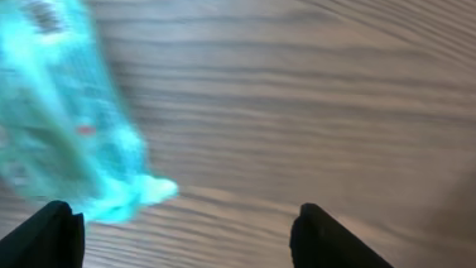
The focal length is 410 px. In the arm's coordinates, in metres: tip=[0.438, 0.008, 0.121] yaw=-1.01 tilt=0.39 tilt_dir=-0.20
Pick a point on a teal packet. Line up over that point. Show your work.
Teal packet: at (6, 65)
Where the gripper would land: (117, 119)
Gap right in the image ≈ -0.046 m
Gap up in the image ≈ 0.025 m
Image right, in the arm's axes = (cos(yaw), sin(yaw)) = (cos(-1.01), sin(-1.01)) = (0.532, -0.847)
Image up, in the arm's axes = (-sin(yaw), cos(yaw)) = (0.847, 0.532)
Move = gap right * image right + gap up * image up = -0.046 * (0.532, -0.847) + 0.025 * (0.847, 0.532) = (-0.003, 0.052) m
Goal = tip + move = (0.438, 0.008) + (-0.003, 0.052) = (0.435, 0.060) m
Length of the move = sqrt((-0.003)^2 + 0.052^2) = 0.052 m
Already lined up (within 0.02 m)? 0.052 >= 0.02, so no
